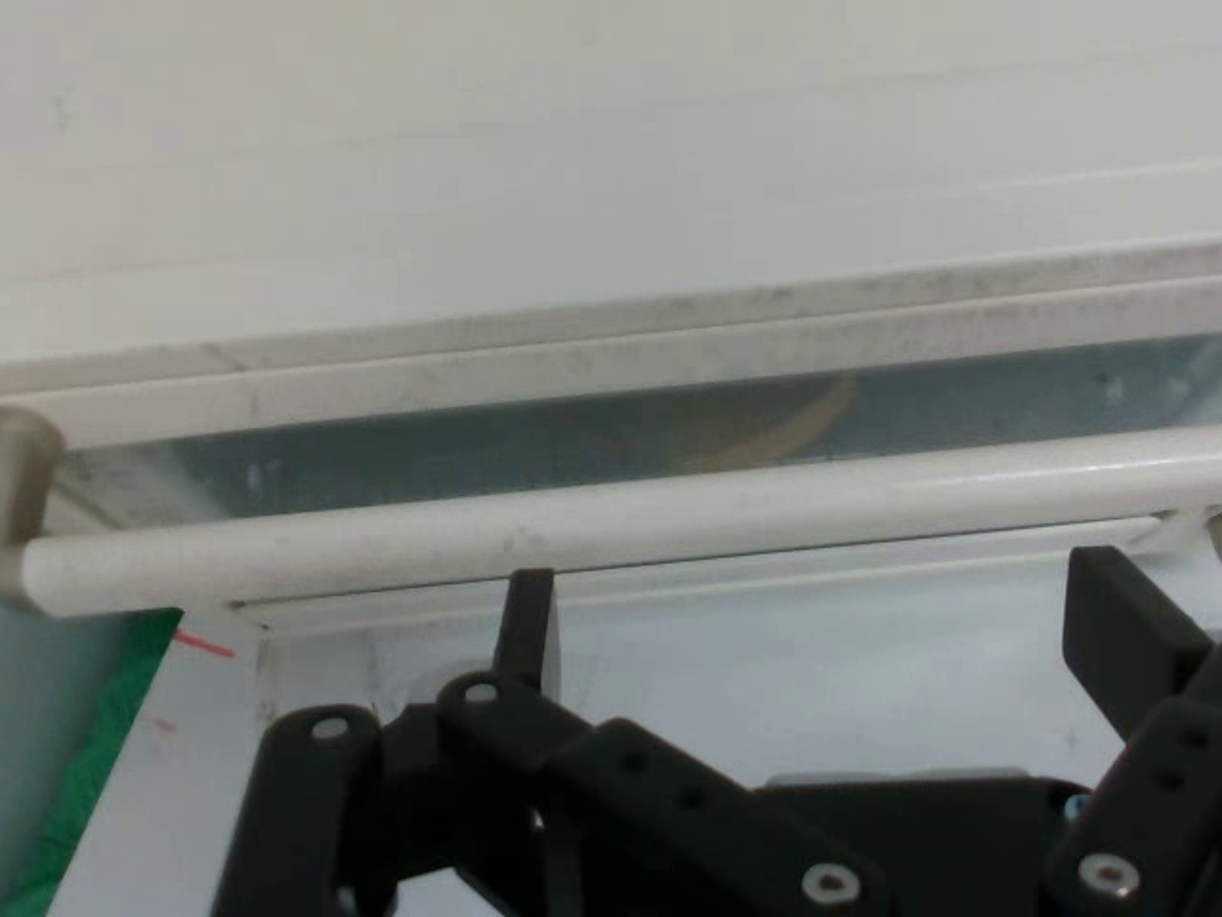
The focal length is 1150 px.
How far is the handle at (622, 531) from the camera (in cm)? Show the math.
Physical size ≈ 2.1 cm
Edges: (618, 484), (626, 564)
Size in the image = sqrt((626 - 618)^2 + (564 - 484)^2) = 80 px
Depth = focal length * physical size / size in the image = 1150 * 2.1 / 80 = 30.2 cm
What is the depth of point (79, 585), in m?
0.293
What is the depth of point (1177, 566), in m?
0.586
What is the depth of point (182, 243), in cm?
30.1
